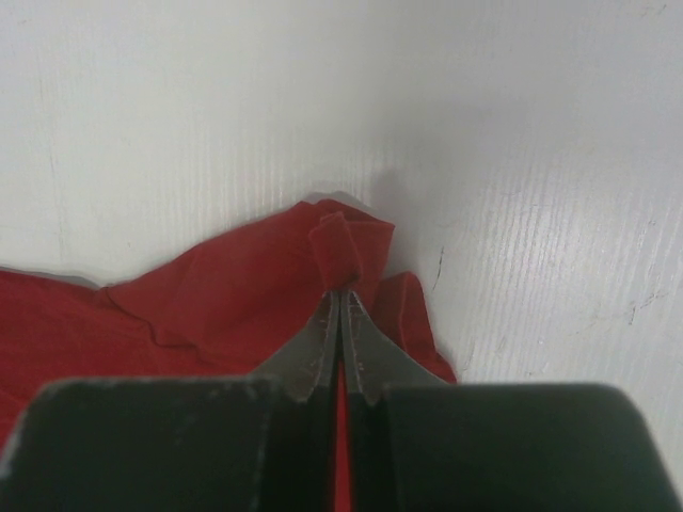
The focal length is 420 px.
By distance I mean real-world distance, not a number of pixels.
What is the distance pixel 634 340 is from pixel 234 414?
0.20 meters

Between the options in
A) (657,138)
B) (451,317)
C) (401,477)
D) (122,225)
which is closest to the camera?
(401,477)

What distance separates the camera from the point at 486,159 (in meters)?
0.18

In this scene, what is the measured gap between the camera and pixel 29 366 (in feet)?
0.92

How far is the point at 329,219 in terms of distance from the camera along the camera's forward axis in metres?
0.15

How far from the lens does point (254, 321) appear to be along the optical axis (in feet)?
0.74

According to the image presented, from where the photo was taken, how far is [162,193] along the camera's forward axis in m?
0.23

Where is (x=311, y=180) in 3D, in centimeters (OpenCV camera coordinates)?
(-1.5, -3.9, 20.1)

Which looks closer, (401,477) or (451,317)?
(401,477)

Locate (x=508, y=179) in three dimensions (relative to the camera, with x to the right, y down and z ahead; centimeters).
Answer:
(7.1, -3.5, 17.8)

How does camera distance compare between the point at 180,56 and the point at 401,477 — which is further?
the point at 180,56

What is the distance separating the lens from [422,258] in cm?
19.7

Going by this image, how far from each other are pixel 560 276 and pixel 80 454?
0.19 metres

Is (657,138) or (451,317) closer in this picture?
(657,138)

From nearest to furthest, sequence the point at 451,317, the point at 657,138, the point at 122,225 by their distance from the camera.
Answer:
the point at 657,138, the point at 451,317, the point at 122,225

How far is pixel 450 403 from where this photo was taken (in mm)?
37

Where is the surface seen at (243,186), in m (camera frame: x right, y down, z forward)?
(-0.050, -0.038, 0.211)

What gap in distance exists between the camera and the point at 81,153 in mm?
232

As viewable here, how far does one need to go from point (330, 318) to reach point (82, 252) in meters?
0.20

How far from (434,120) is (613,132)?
7.0cm

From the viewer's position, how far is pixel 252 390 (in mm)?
38

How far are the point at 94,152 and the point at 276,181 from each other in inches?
4.35

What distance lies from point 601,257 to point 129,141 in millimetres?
238
